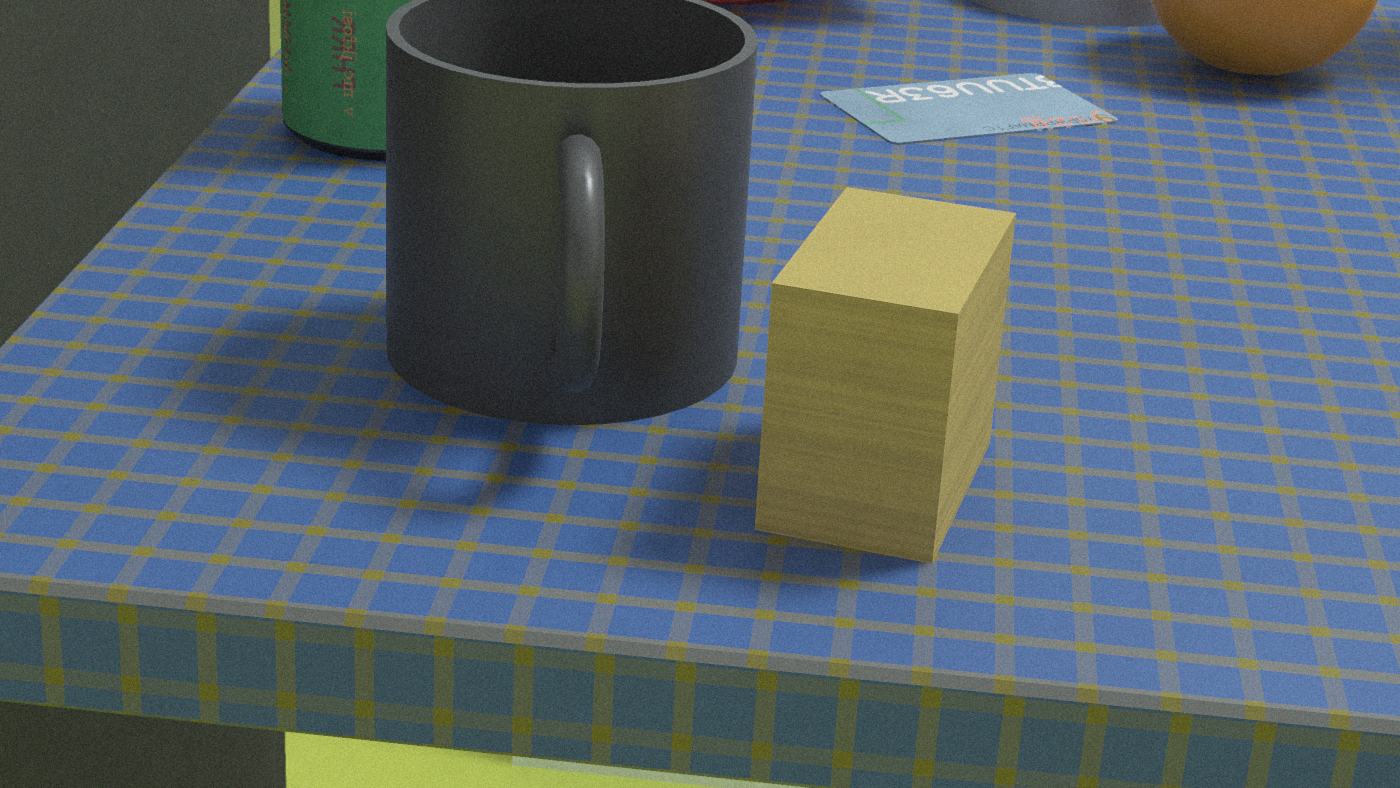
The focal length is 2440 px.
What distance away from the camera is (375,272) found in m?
0.658

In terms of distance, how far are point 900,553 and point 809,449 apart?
3.0 centimetres

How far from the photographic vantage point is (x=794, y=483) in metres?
0.528

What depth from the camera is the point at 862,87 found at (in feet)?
2.725

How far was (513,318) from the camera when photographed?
1.863 ft

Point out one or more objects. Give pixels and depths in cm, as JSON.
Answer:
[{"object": "card", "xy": [966, 108], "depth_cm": 81.3}]

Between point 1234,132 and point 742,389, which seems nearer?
point 742,389

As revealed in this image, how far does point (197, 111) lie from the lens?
3.888 feet

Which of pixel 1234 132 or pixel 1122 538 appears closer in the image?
pixel 1122 538

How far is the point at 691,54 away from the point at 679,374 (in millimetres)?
87

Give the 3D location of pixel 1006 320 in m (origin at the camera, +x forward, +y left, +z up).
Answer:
(0.651, -0.082, 0.020)

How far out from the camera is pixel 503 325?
569 mm

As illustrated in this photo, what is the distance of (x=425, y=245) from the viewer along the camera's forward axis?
0.573 meters

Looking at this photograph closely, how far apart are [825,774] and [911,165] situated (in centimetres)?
30.7

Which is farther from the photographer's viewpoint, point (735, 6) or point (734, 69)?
point (735, 6)

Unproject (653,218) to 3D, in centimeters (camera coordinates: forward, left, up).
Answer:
(56.2, 1.1, 4.0)

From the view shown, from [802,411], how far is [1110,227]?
0.750ft

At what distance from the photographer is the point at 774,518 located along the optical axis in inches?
20.97
